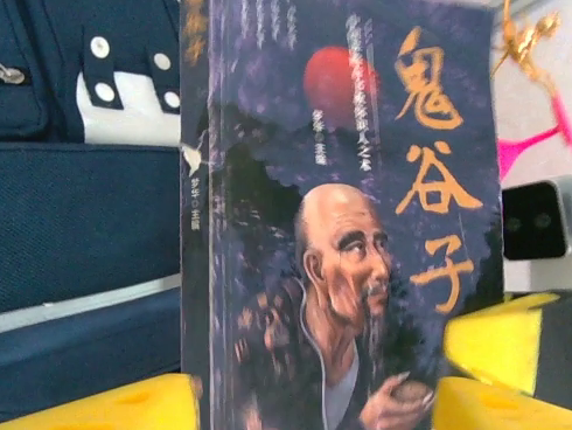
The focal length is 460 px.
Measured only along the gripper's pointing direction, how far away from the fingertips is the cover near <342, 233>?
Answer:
8.1 cm more.
